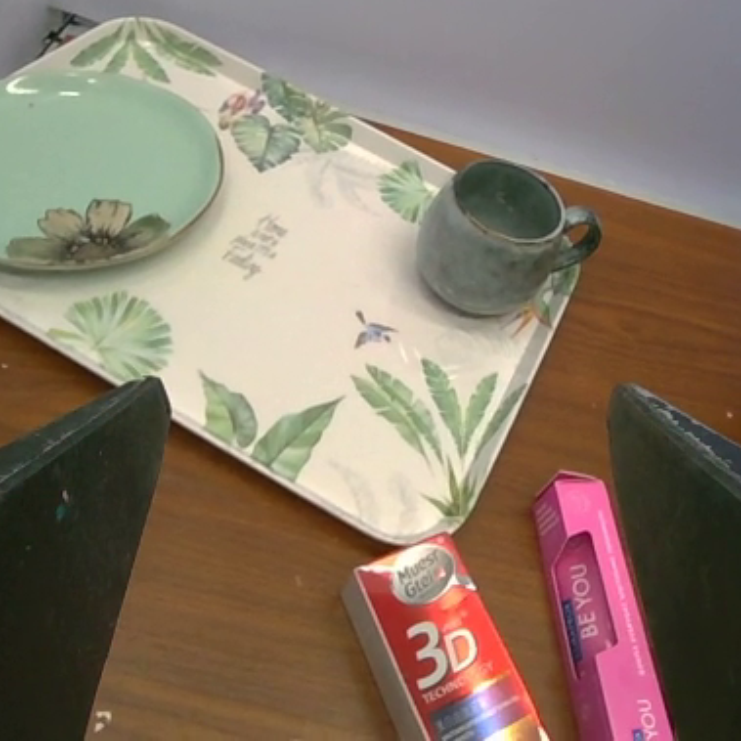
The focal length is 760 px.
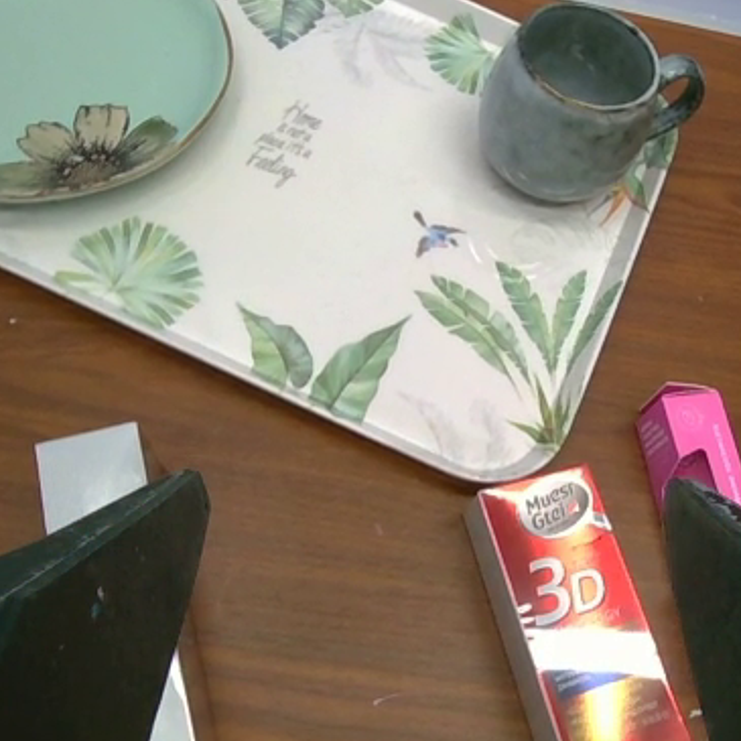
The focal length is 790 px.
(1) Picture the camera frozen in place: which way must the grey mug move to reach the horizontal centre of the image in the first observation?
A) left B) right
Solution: A)
